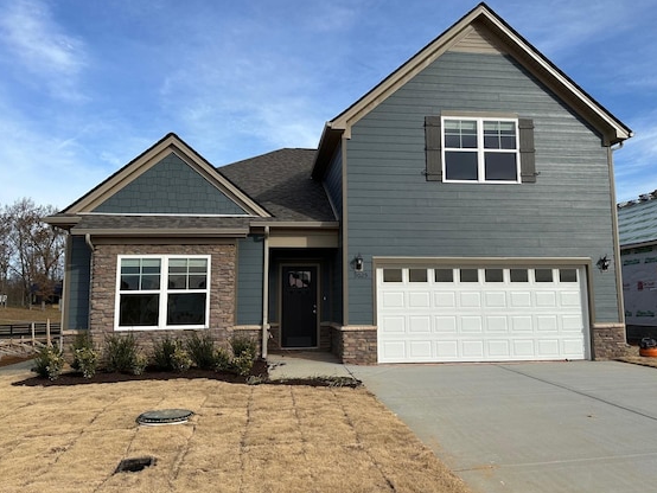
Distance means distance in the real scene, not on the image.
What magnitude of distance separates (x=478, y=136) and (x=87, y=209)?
29.9 feet

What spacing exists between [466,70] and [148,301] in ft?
29.8

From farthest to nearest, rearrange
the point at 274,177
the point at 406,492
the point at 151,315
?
the point at 274,177
the point at 151,315
the point at 406,492

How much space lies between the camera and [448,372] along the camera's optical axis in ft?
32.3

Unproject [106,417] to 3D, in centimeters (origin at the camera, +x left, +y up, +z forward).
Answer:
(281, -216, 639)

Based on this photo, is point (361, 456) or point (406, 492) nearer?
point (406, 492)

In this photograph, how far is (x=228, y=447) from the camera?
5170 mm

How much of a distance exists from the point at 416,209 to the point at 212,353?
17.8 feet

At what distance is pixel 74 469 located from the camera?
4.62 metres

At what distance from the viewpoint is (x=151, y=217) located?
11.1 metres

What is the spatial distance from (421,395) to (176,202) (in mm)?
6925

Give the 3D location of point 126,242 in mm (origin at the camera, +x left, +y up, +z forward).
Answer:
(4319, 97, 10698)

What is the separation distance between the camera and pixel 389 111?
11.4m

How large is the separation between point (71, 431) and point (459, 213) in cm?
863

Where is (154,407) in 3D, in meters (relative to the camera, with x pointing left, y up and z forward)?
(2.36, -2.19, 6.86)

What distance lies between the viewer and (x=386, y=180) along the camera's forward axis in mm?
11287

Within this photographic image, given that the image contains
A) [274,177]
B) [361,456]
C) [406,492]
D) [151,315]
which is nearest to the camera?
[406,492]

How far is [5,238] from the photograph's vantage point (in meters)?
48.7

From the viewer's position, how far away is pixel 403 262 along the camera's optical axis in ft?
36.6

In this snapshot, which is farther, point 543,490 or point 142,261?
point 142,261

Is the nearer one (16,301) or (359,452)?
(359,452)

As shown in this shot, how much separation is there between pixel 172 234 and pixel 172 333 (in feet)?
6.94

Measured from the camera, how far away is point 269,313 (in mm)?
13107
